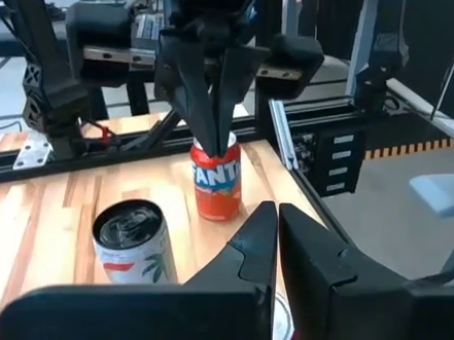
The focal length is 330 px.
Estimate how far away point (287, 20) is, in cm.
317.2
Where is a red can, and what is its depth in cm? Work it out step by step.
Location: (217, 175)
Opposite edges: (194, 176), (240, 176)
Apparent size = 240 - 194 = 46 px
Real size ≈ 6.0 cm
Distance = focal length × real size / apparent size = 330 × 6.0 / 46 = 43.0 cm
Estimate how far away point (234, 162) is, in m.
0.425
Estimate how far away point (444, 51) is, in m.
2.340
